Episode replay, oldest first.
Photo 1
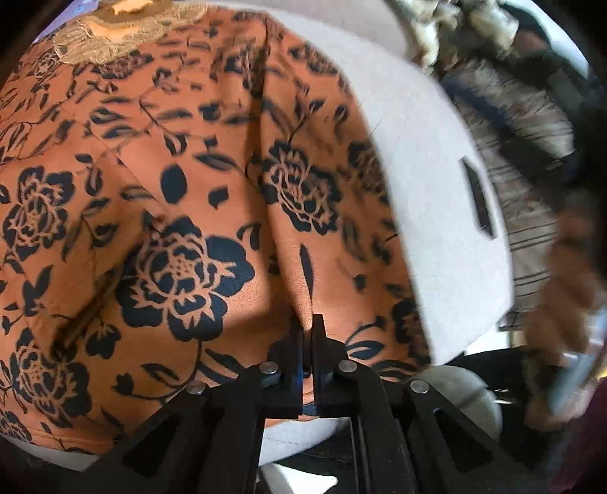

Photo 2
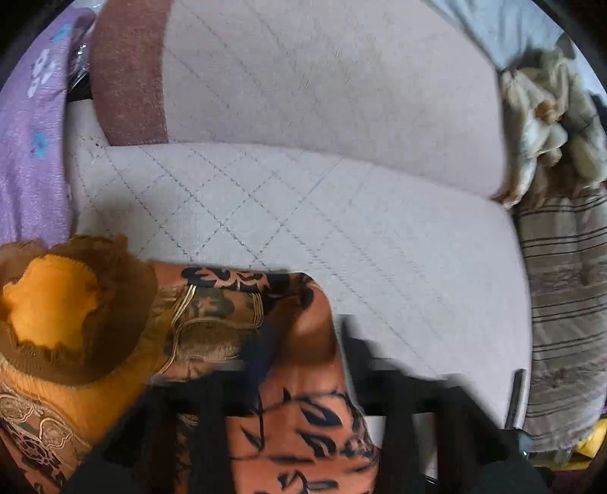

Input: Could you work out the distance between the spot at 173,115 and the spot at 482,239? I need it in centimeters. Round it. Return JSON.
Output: {"estimate_cm": 46}
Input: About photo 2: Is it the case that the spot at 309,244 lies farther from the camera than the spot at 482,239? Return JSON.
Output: {"estimate": false}
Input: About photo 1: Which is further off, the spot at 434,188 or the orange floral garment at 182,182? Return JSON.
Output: {"estimate": "spot at 434,188"}
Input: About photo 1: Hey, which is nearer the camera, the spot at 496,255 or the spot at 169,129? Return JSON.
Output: {"estimate": "spot at 169,129"}
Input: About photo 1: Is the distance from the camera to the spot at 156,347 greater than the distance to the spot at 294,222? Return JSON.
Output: {"estimate": false}
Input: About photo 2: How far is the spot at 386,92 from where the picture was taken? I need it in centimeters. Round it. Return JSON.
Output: {"estimate_cm": 17}
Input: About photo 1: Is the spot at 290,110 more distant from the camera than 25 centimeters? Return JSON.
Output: {"estimate": false}
